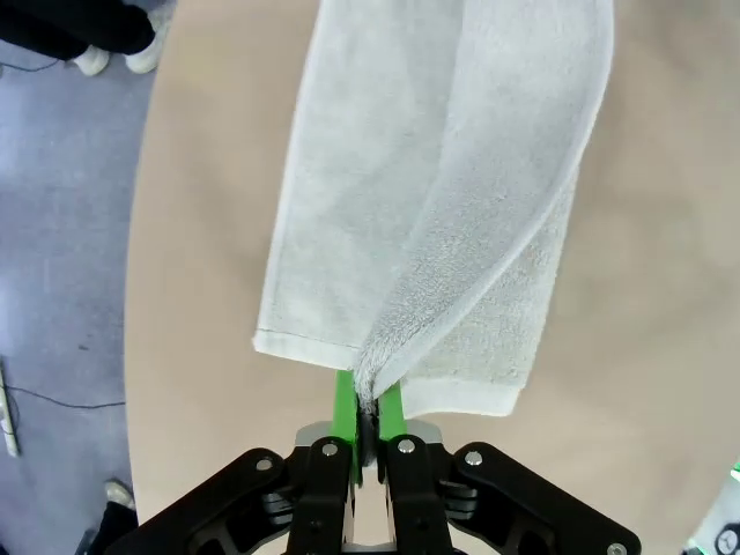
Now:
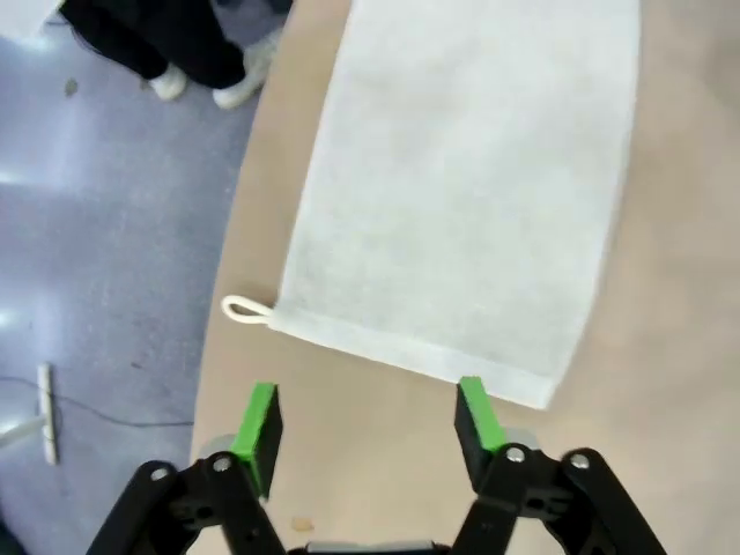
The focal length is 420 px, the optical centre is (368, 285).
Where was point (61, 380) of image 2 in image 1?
[13, 371]
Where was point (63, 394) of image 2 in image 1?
[15, 385]
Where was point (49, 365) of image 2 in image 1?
[0, 357]
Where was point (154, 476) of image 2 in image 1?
on the gripper
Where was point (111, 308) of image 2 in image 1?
[53, 292]
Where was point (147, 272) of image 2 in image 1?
[84, 252]
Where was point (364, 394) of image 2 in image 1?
[280, 394]
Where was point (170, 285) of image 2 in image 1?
[108, 263]
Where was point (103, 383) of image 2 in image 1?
[53, 369]
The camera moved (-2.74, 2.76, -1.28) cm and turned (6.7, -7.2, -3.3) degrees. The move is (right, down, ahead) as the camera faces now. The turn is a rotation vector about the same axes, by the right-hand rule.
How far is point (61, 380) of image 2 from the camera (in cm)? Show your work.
Match in image 1: (13, 371)
Lens distortion: too large to triangulate
Estimated depth ~ 136.6 cm
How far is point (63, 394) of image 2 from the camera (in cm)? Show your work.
Match in image 1: (15, 385)
Lens distortion: too large to triangulate
Estimated depth ~ 137.4 cm
